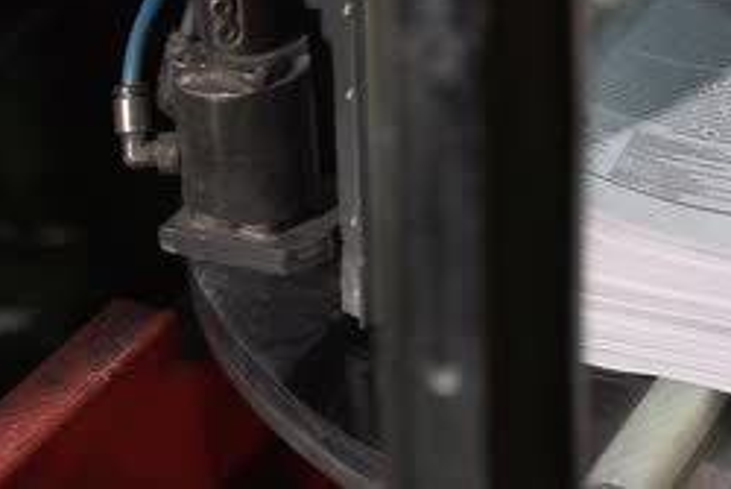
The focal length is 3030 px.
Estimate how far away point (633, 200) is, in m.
1.46
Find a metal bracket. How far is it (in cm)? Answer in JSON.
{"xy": [252, 244], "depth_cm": 144.9}
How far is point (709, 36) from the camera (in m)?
1.61
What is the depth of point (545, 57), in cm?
99.5
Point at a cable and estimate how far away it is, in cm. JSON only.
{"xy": [153, 13], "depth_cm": 152.7}
